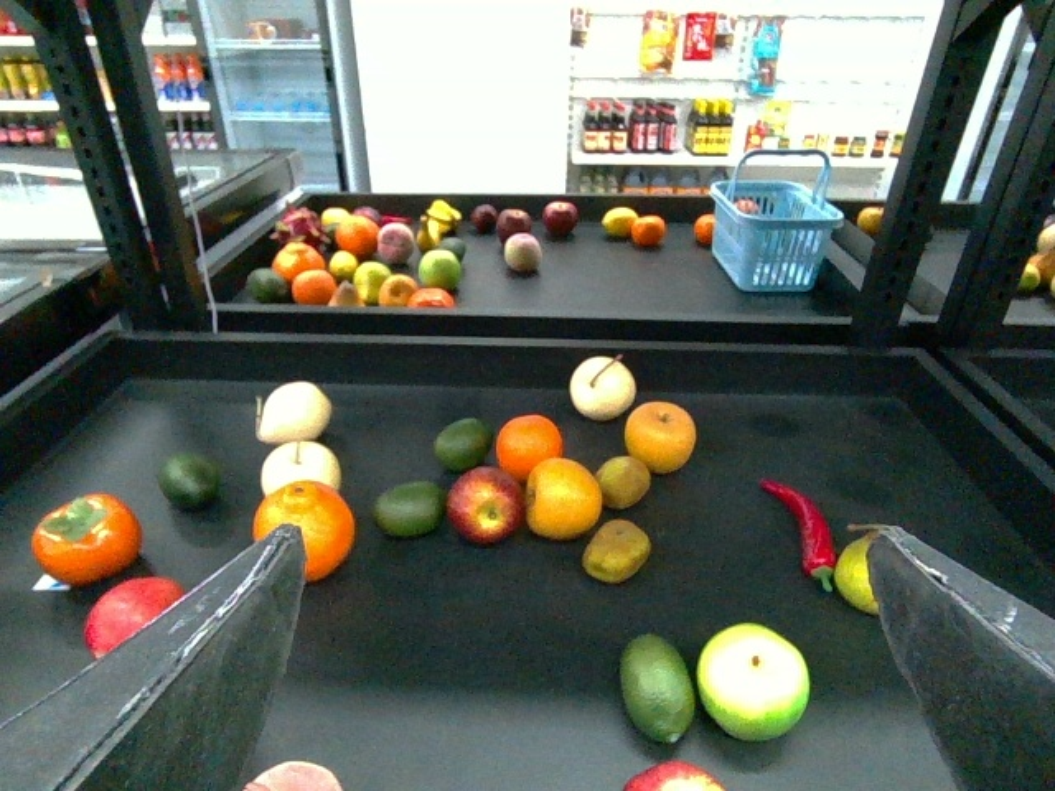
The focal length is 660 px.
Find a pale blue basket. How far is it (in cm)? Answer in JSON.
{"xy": [770, 251], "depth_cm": 132.5}
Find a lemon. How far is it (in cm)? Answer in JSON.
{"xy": [851, 567], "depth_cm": 61.2}
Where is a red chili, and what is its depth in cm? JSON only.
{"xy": [818, 551], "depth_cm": 65.4}
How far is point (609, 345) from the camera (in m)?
0.954
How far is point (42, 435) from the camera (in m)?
0.812
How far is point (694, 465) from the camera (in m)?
0.809
